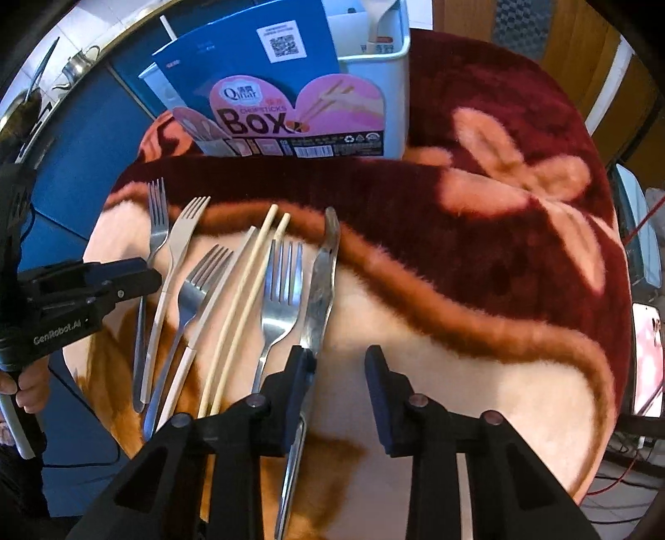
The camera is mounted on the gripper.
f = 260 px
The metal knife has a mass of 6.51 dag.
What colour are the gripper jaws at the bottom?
The gripper jaws are black.

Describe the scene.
Metal forks, a metal knife, wooden chopsticks and white plastic cutlery are laid out on a fuzzy patterned blanket. Behind them are a blue and pink package and a light-coloured container. Black gripper jaws reach in from the bottom, and a hand holds another black device at the left.

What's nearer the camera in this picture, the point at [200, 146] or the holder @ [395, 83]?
the holder @ [395, 83]

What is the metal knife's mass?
6.51 dag

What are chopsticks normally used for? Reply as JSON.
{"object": "chopsticks", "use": "picking up and eating food"}

